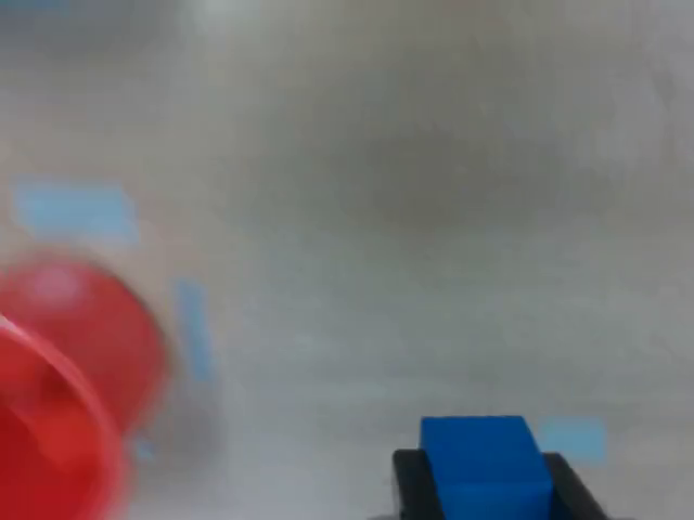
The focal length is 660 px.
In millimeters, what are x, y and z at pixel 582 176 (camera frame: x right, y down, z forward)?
(88, -32, 248)

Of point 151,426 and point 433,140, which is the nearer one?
point 433,140

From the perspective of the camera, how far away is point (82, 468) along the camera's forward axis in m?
0.261

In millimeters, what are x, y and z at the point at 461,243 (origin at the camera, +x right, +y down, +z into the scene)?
(45, -7, 259)

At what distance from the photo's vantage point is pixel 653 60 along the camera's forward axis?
233 millimetres

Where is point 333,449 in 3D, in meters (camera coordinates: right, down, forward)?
(-0.006, 0.083, 0.294)

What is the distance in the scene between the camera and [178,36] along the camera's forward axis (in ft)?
0.782

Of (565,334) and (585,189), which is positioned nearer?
(585,189)

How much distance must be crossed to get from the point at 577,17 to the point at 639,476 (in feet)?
0.632

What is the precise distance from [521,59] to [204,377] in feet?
0.589

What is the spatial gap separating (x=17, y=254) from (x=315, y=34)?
148mm

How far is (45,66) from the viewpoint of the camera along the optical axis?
24.5 centimetres

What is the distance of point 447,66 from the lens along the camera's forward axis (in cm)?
23.7

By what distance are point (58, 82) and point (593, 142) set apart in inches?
7.77

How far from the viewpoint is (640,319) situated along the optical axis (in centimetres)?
26.6

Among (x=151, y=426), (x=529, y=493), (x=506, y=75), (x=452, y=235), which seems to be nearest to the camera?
(x=529, y=493)

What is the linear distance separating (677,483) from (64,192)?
28.3 cm

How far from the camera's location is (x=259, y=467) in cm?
29.9

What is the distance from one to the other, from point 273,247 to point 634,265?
141 mm

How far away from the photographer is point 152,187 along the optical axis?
0.258m

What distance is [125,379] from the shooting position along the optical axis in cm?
23.7

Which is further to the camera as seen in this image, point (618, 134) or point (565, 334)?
point (565, 334)

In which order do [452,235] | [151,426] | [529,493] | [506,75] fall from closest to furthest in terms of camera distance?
[529,493], [506,75], [452,235], [151,426]
